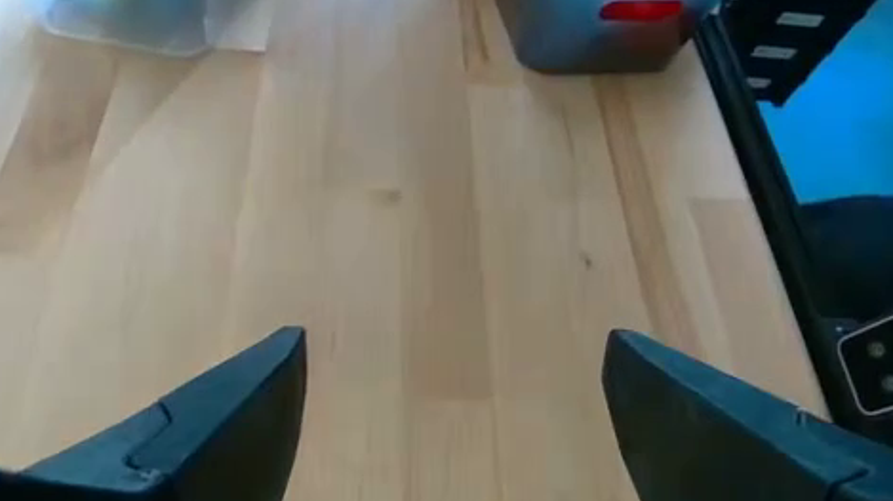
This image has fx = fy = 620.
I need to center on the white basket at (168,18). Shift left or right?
From what I can see, left.
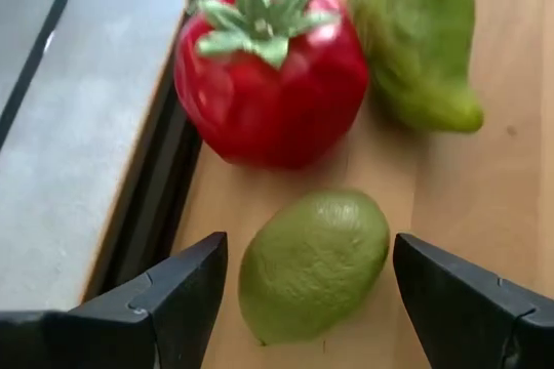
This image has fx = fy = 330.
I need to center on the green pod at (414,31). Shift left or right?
From what I can see, right.
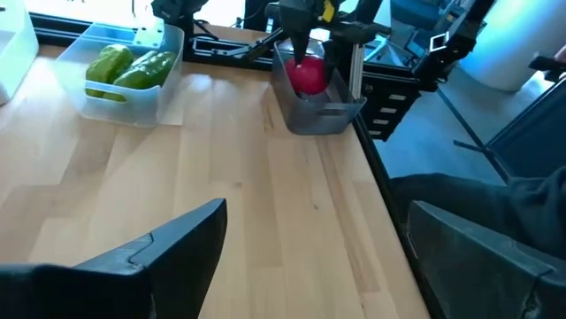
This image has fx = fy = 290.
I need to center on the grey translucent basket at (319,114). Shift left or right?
From what I can see, right.
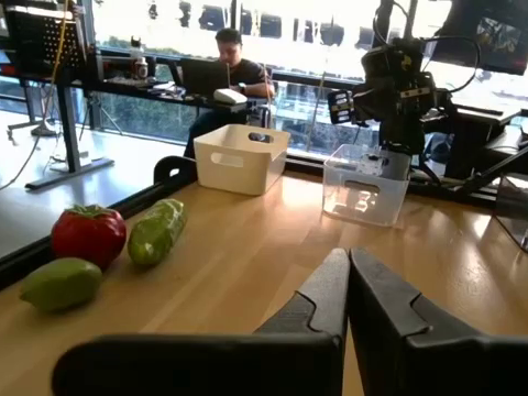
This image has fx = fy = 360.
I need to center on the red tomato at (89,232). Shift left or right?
From what I can see, left.
